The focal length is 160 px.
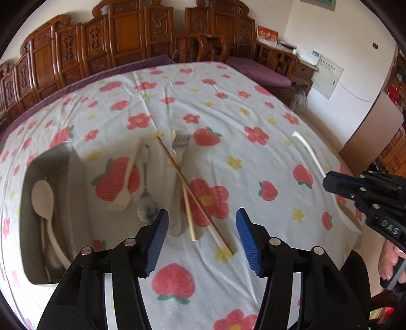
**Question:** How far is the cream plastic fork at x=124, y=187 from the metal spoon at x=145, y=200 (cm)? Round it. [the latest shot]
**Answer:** 4 centimeters.

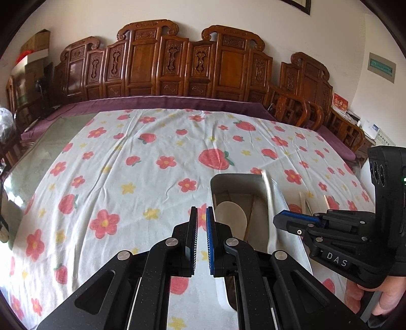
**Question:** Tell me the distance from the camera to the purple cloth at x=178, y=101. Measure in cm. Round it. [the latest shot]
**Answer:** 96 centimeters.

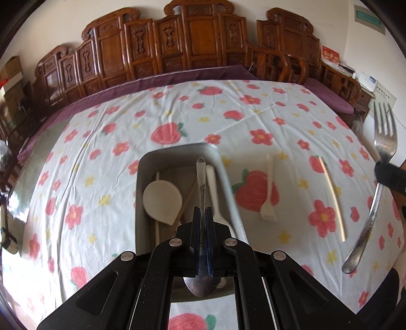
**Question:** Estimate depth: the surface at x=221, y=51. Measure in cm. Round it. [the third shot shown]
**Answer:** 91 centimeters.

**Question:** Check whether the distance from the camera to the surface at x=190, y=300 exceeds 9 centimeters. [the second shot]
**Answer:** Yep.

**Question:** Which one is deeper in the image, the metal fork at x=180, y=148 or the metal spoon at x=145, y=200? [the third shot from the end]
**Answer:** The metal fork.

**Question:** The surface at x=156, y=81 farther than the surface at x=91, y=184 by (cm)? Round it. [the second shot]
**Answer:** 76 centimeters.

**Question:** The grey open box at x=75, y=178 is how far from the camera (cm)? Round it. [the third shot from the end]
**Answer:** 16 centimeters.

